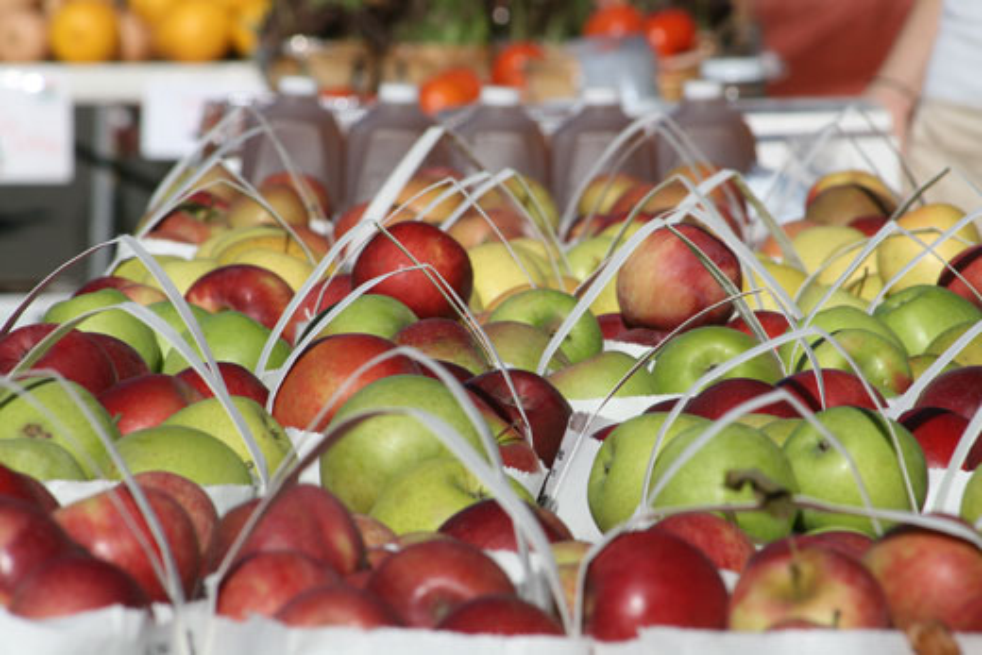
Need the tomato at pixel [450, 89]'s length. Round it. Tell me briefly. I'd say 0.08 m.
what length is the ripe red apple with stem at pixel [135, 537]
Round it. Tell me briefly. I make the ripe red apple with stem at pixel [135, 537] about 0.07 m.
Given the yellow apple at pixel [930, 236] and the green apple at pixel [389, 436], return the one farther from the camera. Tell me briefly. The yellow apple is the farther one.
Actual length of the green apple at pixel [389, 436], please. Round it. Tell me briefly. around 0.09 m
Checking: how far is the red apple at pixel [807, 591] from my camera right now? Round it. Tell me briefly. About 0.96 m from the camera.
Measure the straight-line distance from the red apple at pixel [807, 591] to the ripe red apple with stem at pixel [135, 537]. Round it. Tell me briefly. Around 0.32 m, point to point.
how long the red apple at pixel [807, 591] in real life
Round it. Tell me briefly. It's about 0.08 m long.
